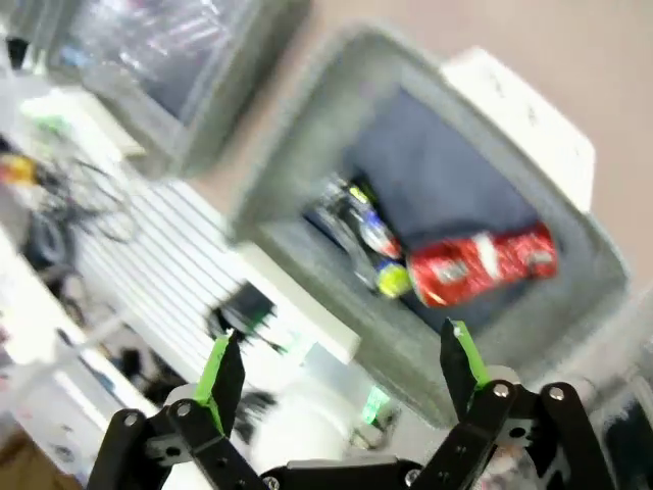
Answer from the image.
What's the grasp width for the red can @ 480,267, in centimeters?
4.9

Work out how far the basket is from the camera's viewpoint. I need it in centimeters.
31.1

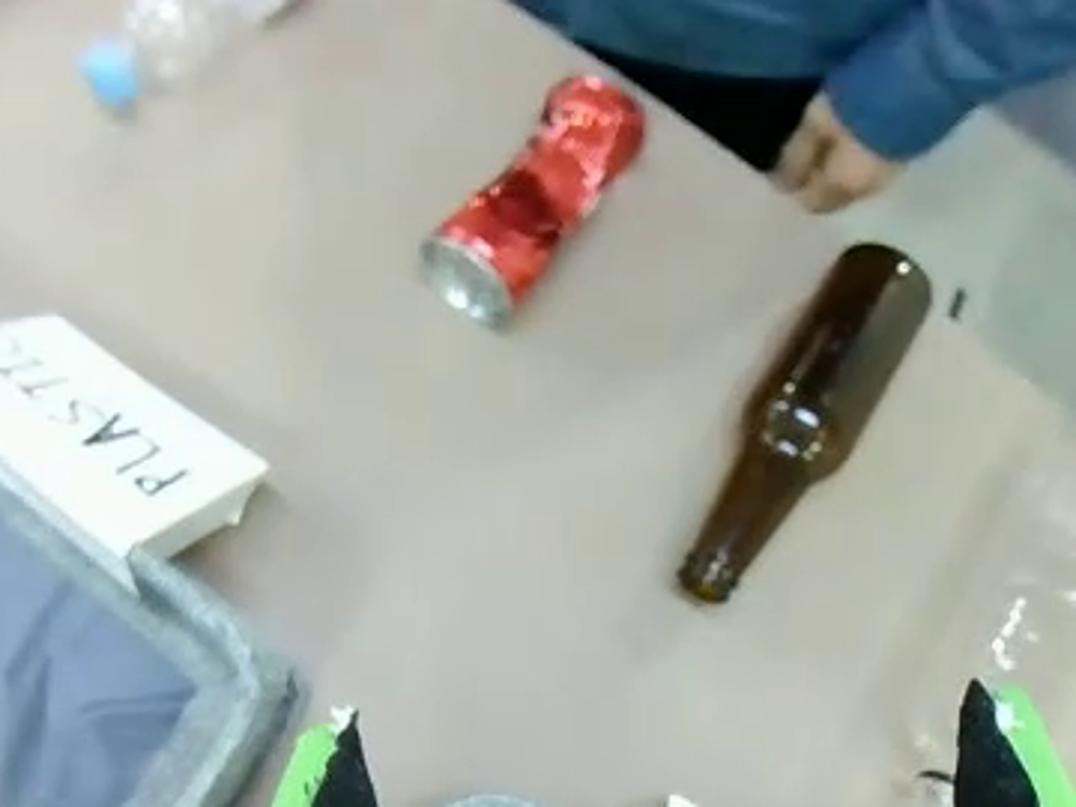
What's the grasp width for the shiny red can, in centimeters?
4.3

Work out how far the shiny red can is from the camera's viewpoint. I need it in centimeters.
48.4

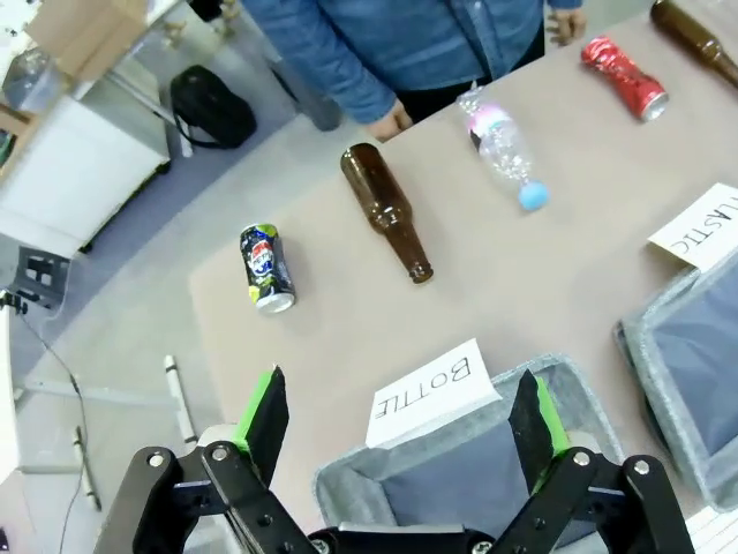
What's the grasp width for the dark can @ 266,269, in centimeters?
5.2

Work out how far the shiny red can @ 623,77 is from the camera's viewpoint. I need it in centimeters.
41.1

